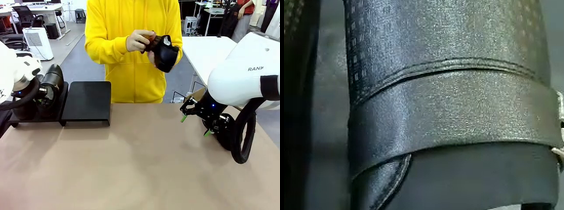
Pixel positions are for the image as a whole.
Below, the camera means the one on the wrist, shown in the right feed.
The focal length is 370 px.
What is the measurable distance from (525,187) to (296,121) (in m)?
0.121

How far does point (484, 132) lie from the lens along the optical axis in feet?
0.320

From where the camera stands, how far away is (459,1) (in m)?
0.109

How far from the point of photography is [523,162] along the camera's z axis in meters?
0.099

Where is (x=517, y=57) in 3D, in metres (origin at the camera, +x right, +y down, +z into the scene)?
(0.028, -0.014, 0.109)

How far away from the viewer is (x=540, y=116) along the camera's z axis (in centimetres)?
10.6

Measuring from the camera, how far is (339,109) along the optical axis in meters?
0.220

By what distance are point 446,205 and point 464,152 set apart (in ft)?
0.048

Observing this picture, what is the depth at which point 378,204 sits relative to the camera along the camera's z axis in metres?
0.098

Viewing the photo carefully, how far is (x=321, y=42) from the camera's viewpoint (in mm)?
219

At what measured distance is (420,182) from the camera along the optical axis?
96 mm

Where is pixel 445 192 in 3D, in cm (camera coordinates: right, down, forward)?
(0.6, 2.2, 9.5)

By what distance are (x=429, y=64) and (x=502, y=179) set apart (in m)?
0.037

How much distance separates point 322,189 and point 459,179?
14.5 cm

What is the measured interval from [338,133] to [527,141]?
14.4 cm

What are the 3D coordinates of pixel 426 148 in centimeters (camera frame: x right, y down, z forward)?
(0.1, 1.1, 9.7)

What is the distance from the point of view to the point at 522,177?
0.319ft
